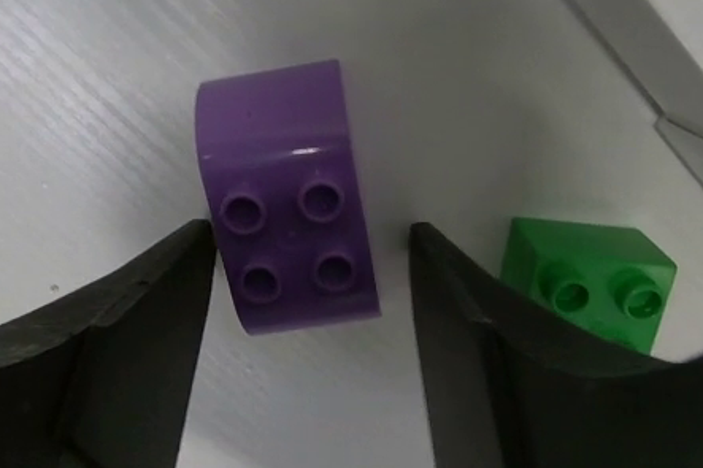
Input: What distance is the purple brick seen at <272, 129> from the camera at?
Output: About 12.5 centimetres.
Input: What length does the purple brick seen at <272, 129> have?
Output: About 5.5 centimetres.
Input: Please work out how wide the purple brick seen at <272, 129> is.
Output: About 3.0 centimetres.
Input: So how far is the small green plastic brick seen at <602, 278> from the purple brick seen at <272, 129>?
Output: About 7.7 centimetres.
